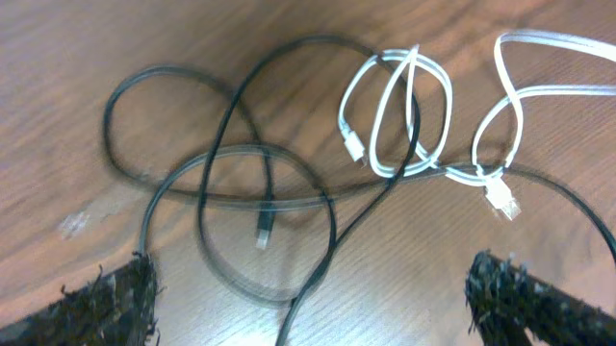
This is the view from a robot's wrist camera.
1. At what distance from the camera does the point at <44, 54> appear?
approx. 9.1 in
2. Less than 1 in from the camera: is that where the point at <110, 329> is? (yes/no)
no
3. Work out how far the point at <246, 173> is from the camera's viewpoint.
approx. 9.2 in
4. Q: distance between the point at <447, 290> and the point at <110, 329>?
approx. 8.9 in
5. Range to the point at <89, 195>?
approx. 8.8 in
